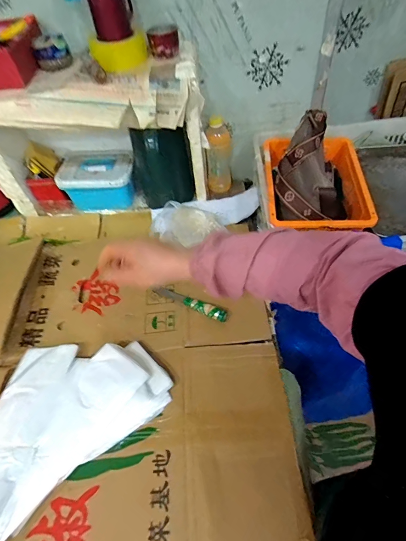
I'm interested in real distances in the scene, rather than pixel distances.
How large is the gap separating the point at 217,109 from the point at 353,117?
0.463m

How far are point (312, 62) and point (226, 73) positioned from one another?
198 millimetres

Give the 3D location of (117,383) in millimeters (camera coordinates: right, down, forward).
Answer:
(-149, 197, 555)

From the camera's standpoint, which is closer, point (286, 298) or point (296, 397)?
point (286, 298)

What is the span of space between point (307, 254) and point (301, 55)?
0.596 metres

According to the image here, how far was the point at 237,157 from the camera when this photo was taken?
89.5 centimetres

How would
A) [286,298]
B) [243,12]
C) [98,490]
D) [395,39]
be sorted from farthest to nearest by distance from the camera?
[395,39] > [243,12] > [98,490] > [286,298]

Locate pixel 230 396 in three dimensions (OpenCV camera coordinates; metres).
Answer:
(0.049, 0.222, 0.561)

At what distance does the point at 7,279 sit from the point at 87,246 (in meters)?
0.206

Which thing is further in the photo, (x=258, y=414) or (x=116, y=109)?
(x=116, y=109)

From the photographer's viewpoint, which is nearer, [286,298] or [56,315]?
[286,298]

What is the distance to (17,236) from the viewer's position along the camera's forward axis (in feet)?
2.868

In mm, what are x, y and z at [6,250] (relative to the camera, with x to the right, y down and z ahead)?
(-522, -54, 848)

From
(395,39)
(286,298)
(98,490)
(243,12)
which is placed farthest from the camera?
(395,39)

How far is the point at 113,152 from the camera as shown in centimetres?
89.0

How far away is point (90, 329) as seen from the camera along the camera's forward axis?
67.4 cm

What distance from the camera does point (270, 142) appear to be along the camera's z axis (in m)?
0.781

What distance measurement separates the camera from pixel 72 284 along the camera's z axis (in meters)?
0.754

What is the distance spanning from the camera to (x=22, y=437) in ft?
1.678

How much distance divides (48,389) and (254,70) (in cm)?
80.4

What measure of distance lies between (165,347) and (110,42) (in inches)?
23.59

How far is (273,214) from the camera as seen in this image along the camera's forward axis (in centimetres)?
66.1

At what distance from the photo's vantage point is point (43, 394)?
553mm
